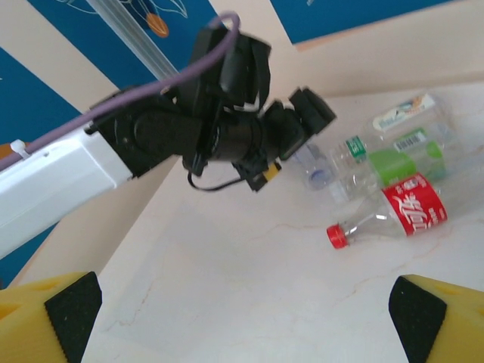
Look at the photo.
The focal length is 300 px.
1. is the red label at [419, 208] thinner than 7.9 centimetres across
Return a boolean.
True
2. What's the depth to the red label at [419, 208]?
31.8 centimetres.
